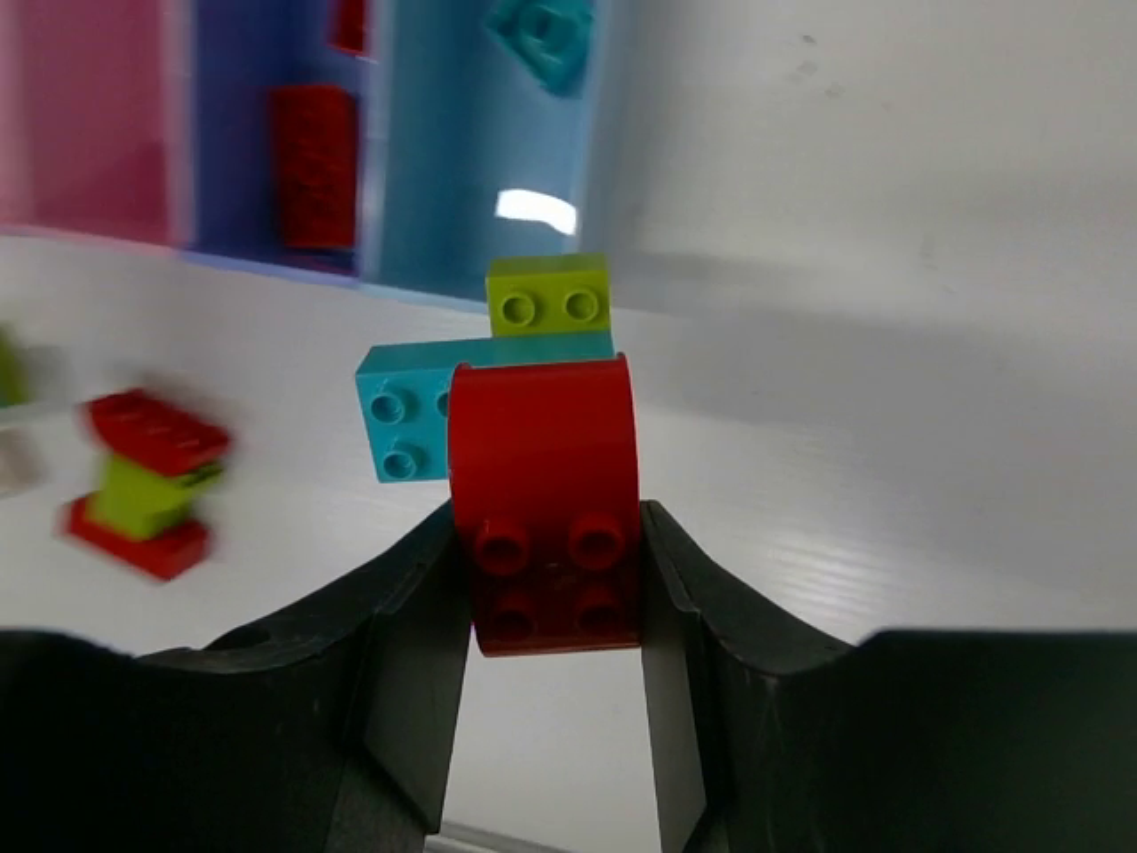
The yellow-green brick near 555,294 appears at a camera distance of 18 cm.
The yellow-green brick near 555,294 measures 3 cm across.
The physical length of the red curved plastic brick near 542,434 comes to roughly 5 cm.
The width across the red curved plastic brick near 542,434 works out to 3 cm.
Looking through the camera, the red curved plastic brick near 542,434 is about 12 cm away.
